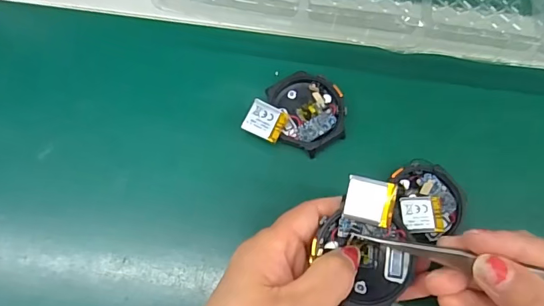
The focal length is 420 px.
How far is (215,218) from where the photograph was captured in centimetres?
25.8

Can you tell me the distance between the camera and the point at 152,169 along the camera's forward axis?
0.27 meters

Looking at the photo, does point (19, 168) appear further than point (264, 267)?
Yes

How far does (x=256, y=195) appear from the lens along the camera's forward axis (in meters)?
0.26

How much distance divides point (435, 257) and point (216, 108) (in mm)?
163

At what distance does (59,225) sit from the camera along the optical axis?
0.840ft

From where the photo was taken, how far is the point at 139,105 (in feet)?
0.94

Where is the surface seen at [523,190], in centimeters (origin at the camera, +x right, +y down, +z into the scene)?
(16.0, 2.4, 26.2)

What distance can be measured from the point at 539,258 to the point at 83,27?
309 mm

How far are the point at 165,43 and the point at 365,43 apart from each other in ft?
0.47

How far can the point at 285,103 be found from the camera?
277 mm

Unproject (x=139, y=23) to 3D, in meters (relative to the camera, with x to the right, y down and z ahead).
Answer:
(-0.095, -0.093, 0.305)

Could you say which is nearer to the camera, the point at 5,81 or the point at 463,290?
the point at 463,290

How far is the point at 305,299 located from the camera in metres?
0.18

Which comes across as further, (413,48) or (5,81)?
(5,81)

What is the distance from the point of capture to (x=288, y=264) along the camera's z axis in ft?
0.64

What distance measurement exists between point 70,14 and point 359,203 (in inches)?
9.64

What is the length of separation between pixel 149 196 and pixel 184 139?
4.2 centimetres

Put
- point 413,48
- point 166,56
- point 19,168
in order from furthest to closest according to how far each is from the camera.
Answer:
1. point 166,56
2. point 19,168
3. point 413,48

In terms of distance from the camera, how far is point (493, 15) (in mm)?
253

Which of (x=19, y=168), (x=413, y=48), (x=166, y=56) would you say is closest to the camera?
(x=413, y=48)

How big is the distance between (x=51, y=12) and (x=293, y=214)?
23.2cm

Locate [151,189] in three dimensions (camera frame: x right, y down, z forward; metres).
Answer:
(-0.074, 0.022, 0.262)
